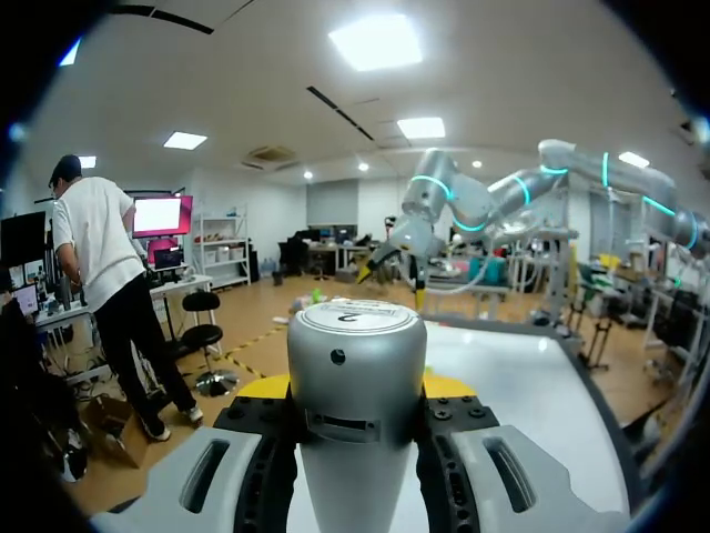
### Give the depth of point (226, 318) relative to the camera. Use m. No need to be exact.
2.75 metres

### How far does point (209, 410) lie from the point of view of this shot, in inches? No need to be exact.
44 inches

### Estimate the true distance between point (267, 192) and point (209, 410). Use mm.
5007 millimetres

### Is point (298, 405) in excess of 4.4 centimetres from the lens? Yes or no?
Yes

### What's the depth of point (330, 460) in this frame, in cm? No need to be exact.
7 centimetres

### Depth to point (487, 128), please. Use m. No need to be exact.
2.46 metres

